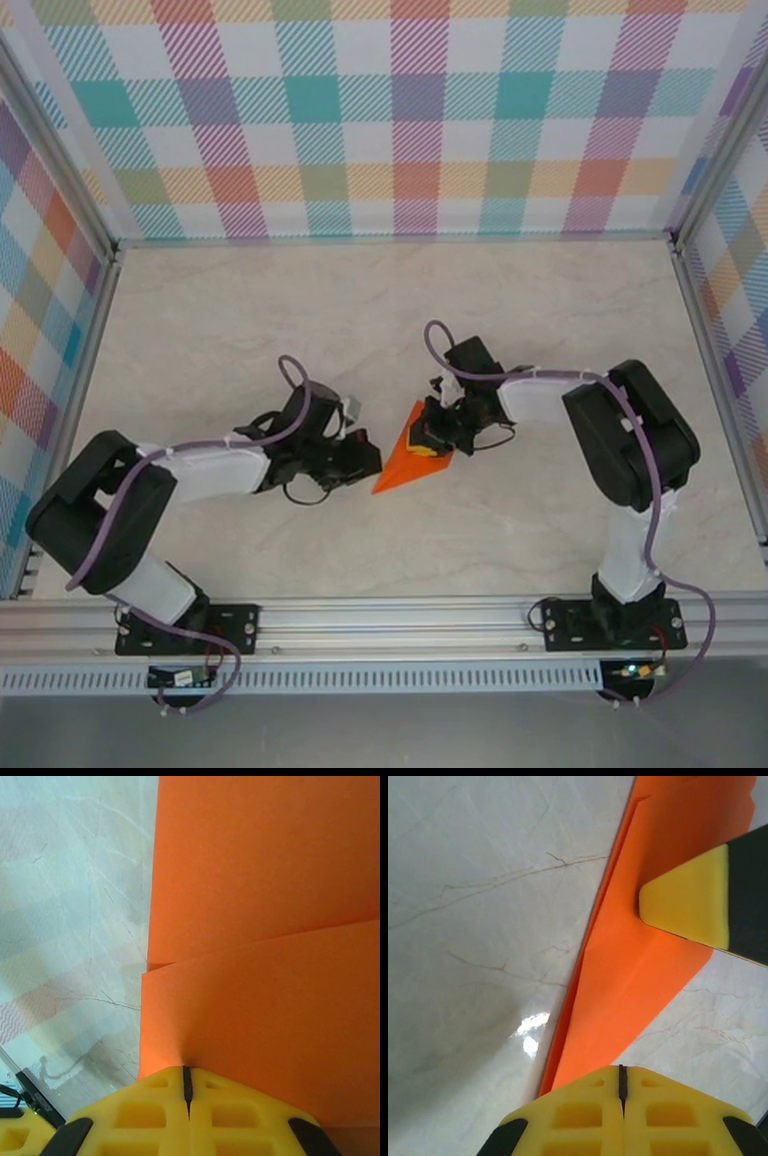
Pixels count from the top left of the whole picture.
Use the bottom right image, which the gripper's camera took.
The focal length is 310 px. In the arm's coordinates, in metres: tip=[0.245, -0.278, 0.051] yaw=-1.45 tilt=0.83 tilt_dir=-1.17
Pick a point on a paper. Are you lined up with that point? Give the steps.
Paper: at (629, 974)
Where the gripper would land if lowered straight down: (557, 1047)
Gap right in the image ≈ 0.037 m
Gap up in the image ≈ 0.021 m
Image right, in the arm's axes = (cos(yaw), sin(yaw)) = (cos(-1.45), sin(-1.45)) = (0.121, -0.993)
Image up, in the arm's axes = (-sin(yaw), cos(yaw)) = (0.993, 0.121)
Move = gap right × image right + gap up × image up = 0.037 × (0.121, -0.993) + 0.021 × (0.993, 0.121) = (0.025, -0.034) m
New position = tip + move = (0.245, -0.278) + (0.025, -0.034) = (0.270, -0.312) m
Length of the move = √(0.025² + (-0.034)²) = 0.042 m
Lined up (within 0.02 m)? 0.042 ≥ 0.02, so no
